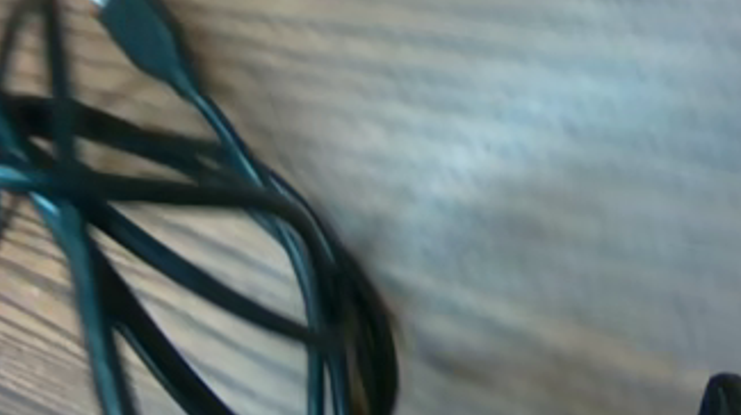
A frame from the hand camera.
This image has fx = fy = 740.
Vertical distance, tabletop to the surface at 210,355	0.0 centimetres.
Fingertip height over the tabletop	9.7 centimetres.
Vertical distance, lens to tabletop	19.2 centimetres.
